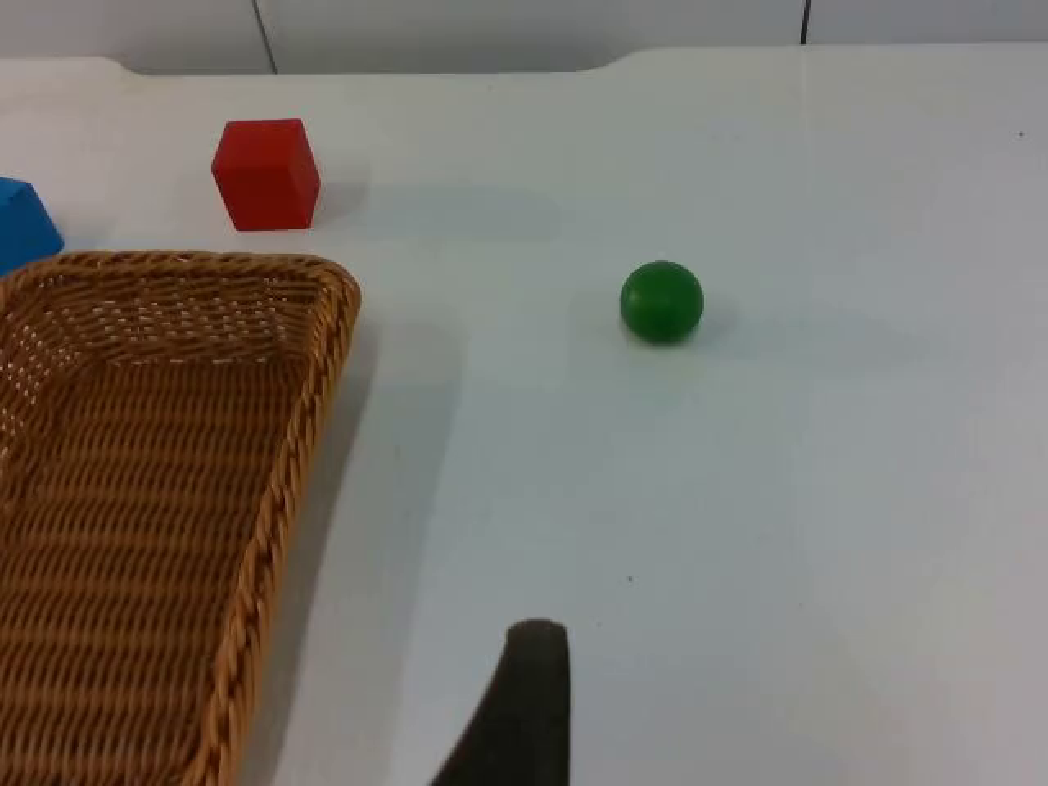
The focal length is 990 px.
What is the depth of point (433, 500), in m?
0.485
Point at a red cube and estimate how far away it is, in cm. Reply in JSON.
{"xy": [266, 172], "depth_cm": 59.7}
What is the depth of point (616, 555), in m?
0.456
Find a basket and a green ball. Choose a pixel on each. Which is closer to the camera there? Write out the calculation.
Basket: at (320, 377), depth ≈ 46.0 cm
Green ball: at (664, 302), depth ≈ 51.5 cm
Comparison: 46.0 < 51.5
Answer: basket
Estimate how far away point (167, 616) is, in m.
0.437
